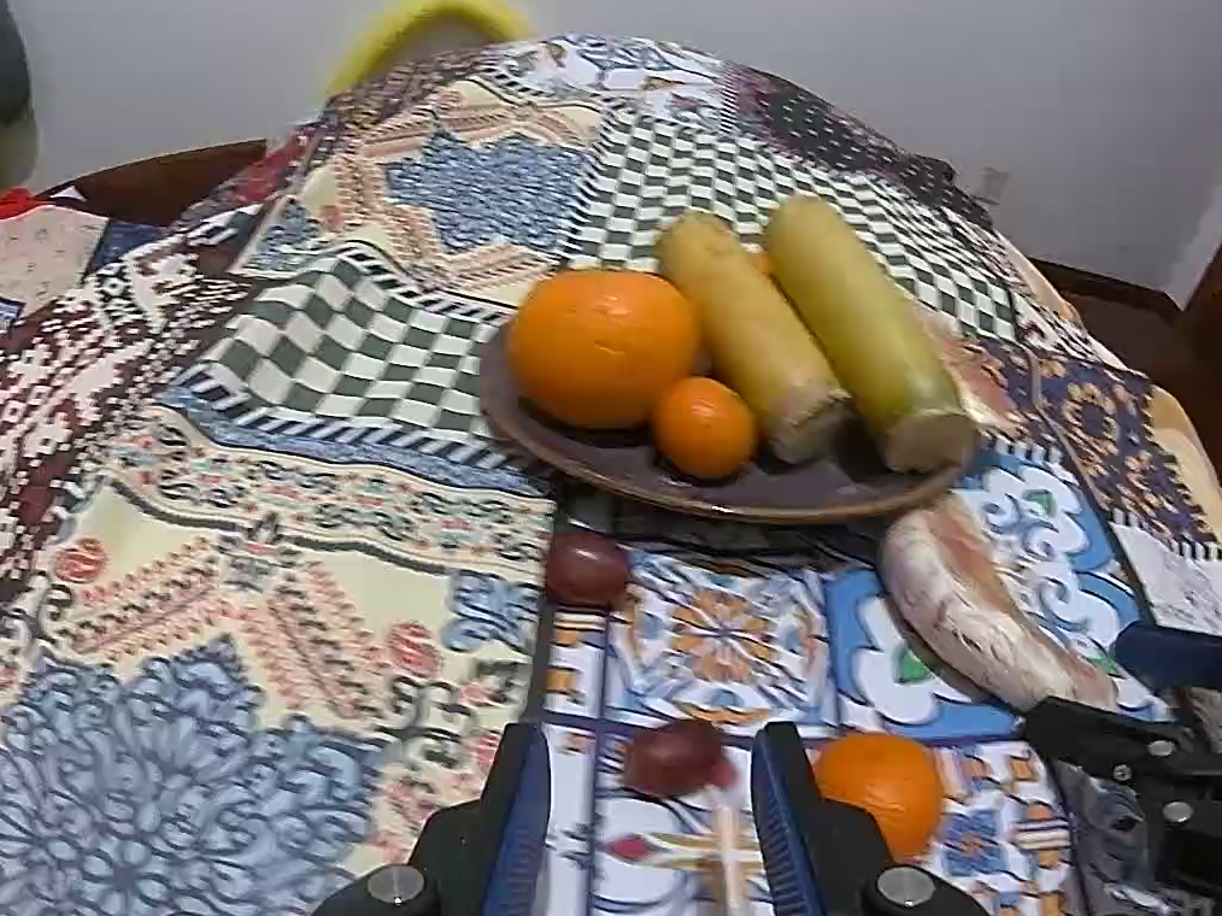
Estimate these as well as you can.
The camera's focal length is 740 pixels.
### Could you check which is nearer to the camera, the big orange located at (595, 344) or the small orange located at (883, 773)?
That would be the small orange.

